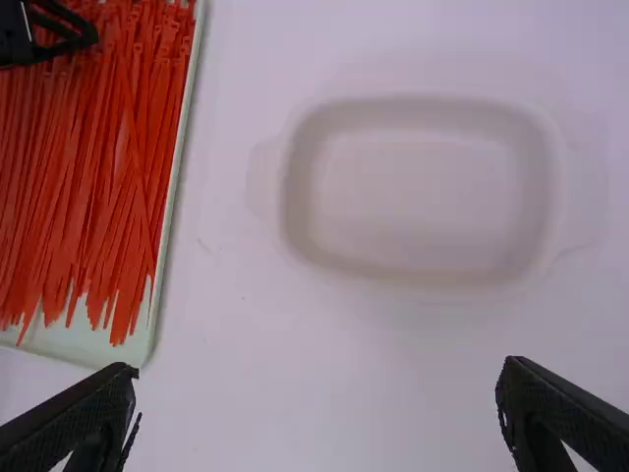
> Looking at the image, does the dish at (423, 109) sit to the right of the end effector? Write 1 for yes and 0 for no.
1
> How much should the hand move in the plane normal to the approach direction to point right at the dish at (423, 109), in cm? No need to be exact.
right 8 cm, up 4 cm
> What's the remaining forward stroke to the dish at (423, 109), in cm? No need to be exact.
23 cm
